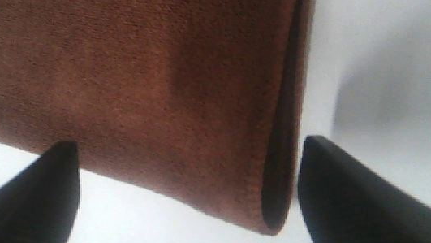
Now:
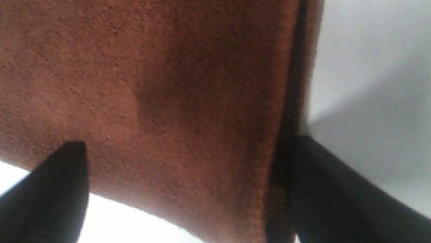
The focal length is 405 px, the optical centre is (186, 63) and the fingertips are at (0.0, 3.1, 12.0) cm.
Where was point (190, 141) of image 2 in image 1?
[197, 125]
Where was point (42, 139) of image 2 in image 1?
[60, 127]
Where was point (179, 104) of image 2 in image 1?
[189, 92]
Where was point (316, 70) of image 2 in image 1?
[309, 61]
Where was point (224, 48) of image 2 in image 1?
[230, 43]
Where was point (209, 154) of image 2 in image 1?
[212, 136]
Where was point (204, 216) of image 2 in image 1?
[206, 191]
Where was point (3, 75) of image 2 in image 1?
[28, 68]
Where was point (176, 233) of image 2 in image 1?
[180, 208]
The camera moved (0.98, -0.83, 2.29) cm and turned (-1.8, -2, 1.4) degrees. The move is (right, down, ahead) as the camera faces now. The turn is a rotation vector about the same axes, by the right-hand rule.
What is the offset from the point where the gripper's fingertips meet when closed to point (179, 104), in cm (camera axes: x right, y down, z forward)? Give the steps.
Same point in image 1: (189, 92)
Lens distortion: small
Corrected for the turn = (189, 92) rotated by (1.8, 2, -1.4) degrees = (204, 79)
Disparity in x = 204 - 179 = 25 px
Pixels from centre = 204 - 186 = 18 px
Depth = (focal length × move right - pixels from centre × move ahead) / disparity = (405 × 0.98 - 18 × 2.29) / 25 = (396.9 - 41.22) / 25 = 355.68 / 25 = 14.2 cm
Right of the camera = (x - centre x) × depth / focal length = (179 - 186) × 14.2 / 405 = -0.2 cm
Down from the camera = (y - centre y) × depth / focal length = (104 - 63) × 14.2 / 405 = 1.4 cm
Offset = (right, down, depth) - fingertips = (-0.2, 1.4, 14.2) - (0.0, 3.1, 12.0) = (-0.2, -1.7, 2.2) cm
Between the fingers? no
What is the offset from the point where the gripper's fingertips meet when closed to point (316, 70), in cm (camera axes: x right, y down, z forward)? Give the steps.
Same point in image 1: (309, 61)
Lens distortion: small
Corrected for the turn = (309, 61) rotated by (1.8, 2, -1.4) degrees = (324, 45)
Disparity in y = 45 - 70 = -25 px
Pixels from centre = 45 - 63 = -18 px
Depth = (focal length × move down - pixels from centre × move ahead) / disparity = (405 × (-0.83) - (-18) × 2.29) / (-25) = (-336.15 - (-41.22)) / (-25) = -294.93 / (-25) = 11.8 cm
Right of the camera = (x - centre x) × depth / focal length = (316 - 186) × 11.8 / 405 = 3.8 cm
Down from the camera = (y - centre y) × depth / focal length = (70 - 63) × 11.8 / 405 = 0.2 cm
Offset = (right, down, depth) - fingertips = (3.8, 0.2, 11.8) - (0.0, 3.1, 12.0) = (3.8, -2.9, -0.2) cm
Between the fingers? no
